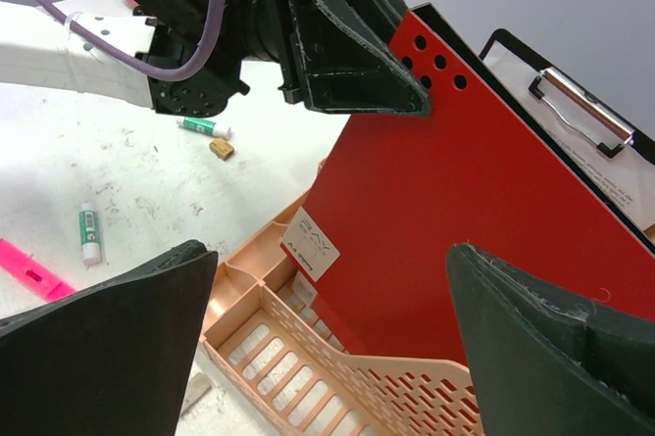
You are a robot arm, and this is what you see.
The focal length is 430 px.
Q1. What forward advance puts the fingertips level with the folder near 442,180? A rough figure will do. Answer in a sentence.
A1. In the gripper's forward direction, the gap from the tips to the folder near 442,180 measures 0.09 metres.

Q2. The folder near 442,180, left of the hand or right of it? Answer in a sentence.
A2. Compared with the jaws, the folder near 442,180 is off to the right.

